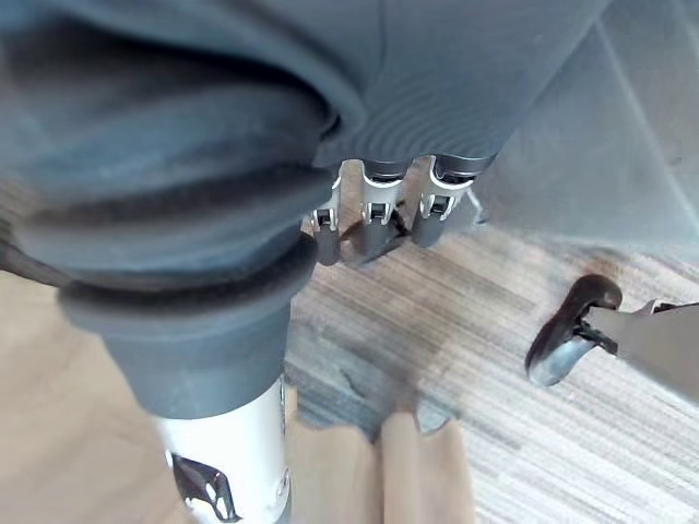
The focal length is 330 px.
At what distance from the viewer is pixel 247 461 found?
7.6 cm

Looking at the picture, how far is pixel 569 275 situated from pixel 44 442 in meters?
0.668

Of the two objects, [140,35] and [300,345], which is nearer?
[140,35]

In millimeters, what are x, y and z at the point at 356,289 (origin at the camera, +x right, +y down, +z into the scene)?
(25, 25, 558)

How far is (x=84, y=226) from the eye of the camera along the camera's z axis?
0.047 meters

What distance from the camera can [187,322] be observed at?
0.055 m

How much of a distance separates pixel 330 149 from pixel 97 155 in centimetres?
4.3

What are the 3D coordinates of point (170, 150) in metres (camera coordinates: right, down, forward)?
(-0.022, -0.016, 0.043)

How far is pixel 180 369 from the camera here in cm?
6.1

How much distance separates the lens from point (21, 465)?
0.254 m

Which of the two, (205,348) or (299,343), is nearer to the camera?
(205,348)

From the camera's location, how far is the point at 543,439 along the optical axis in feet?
1.888

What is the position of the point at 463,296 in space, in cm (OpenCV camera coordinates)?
(20.0, 3.5, 54.0)

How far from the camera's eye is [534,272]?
518 millimetres

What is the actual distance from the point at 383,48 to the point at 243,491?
96 mm

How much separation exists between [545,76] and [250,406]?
96 mm

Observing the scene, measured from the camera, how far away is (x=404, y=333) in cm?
56.4

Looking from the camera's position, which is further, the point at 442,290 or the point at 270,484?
the point at 442,290

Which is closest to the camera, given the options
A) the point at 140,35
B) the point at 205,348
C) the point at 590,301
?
the point at 140,35

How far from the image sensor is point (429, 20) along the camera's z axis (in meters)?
0.050

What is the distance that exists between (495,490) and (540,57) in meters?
0.743

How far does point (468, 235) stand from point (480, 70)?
48.8 cm

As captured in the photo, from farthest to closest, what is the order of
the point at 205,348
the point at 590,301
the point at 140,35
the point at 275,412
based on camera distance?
1. the point at 590,301
2. the point at 275,412
3. the point at 205,348
4. the point at 140,35
